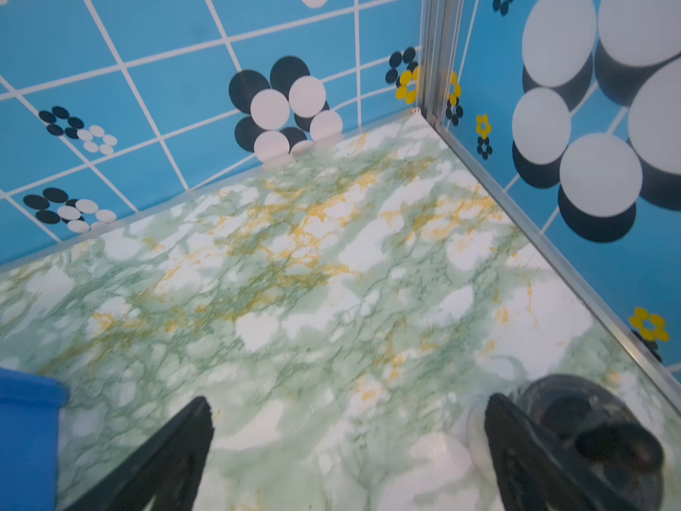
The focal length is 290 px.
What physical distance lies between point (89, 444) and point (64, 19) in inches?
15.14

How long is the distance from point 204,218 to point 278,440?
0.27 meters

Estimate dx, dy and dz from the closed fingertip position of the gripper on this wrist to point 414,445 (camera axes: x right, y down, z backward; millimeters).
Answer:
(63, 95, -143)

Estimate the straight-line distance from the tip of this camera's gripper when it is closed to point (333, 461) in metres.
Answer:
0.18

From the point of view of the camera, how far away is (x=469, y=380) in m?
0.26

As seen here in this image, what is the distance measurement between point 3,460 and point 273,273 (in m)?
0.25

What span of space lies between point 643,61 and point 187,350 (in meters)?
0.46

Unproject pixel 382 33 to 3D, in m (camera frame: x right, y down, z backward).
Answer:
(0.058, -0.292, -0.401)

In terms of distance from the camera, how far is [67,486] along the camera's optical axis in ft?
0.80

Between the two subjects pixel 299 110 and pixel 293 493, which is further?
pixel 299 110

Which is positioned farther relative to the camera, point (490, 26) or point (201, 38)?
point (490, 26)

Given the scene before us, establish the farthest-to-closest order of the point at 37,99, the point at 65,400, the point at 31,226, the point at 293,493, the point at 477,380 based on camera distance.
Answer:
the point at 31,226
the point at 37,99
the point at 65,400
the point at 477,380
the point at 293,493

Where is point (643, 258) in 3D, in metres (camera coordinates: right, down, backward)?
(0.286, 0.003, -0.279)

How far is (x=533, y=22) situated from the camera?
298 mm

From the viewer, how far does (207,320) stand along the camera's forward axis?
1.011 ft

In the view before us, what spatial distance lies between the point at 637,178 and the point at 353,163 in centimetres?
28.9

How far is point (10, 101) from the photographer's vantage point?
300 mm

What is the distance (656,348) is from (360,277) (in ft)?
0.97

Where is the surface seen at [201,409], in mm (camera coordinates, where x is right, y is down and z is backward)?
(-46, 47, -92)

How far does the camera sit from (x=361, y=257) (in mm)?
328

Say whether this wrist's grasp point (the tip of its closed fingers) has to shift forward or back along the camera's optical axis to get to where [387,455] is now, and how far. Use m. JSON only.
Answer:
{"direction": "forward", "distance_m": 0.140}

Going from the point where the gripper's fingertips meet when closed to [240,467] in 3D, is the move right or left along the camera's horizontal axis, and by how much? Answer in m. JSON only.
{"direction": "left", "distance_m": 0.083}

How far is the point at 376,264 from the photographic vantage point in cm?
32.2

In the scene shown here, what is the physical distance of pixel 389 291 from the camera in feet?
1.00

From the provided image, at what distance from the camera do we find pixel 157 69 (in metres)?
0.33

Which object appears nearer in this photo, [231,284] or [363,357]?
[363,357]

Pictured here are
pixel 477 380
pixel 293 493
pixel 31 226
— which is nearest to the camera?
pixel 293 493
